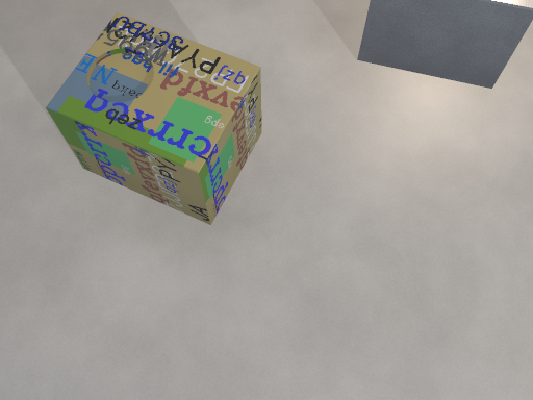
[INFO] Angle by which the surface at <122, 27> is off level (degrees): 0
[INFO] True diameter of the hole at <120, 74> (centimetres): 3.1
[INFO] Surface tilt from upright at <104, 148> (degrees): 0
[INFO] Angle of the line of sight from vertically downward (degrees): 25
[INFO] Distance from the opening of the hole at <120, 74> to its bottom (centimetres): 0.3
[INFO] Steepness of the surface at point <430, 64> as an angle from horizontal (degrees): 90
